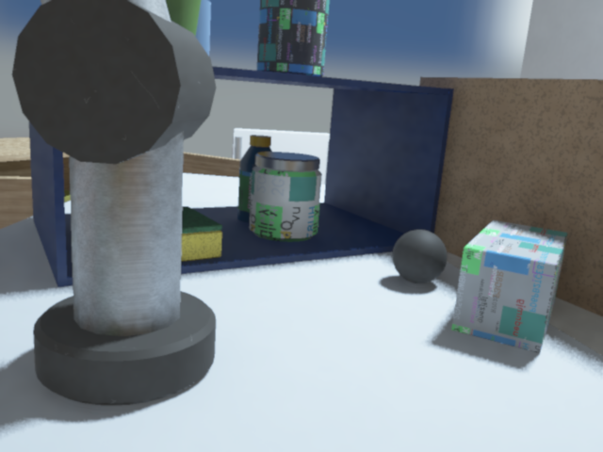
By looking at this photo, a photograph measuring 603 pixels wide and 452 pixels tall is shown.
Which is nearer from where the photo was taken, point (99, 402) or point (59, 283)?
point (99, 402)

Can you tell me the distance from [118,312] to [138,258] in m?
0.04

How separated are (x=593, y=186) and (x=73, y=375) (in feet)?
1.57

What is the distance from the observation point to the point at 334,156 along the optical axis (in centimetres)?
89.2

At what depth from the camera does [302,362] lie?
0.39 meters

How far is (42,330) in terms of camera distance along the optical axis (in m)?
0.33

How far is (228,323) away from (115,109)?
216mm

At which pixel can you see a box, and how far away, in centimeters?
(509, 283), 43.1 centimeters

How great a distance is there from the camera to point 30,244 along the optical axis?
0.61m

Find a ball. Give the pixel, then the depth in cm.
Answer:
[419, 256], 54.5 cm

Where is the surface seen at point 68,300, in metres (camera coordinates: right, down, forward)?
(-0.163, 0.052, 0.377)

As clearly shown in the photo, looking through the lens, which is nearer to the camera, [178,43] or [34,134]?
[178,43]

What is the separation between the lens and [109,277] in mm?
322

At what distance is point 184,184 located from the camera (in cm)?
104.6

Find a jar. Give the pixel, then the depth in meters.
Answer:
(285, 196), 0.646 meters

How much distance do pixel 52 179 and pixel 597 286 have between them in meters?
0.52

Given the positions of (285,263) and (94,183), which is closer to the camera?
(94,183)

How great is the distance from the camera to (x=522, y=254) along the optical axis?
1.423ft

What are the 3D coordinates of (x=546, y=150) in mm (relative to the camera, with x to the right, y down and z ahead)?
(256, -79, 565)

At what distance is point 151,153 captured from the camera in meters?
0.31
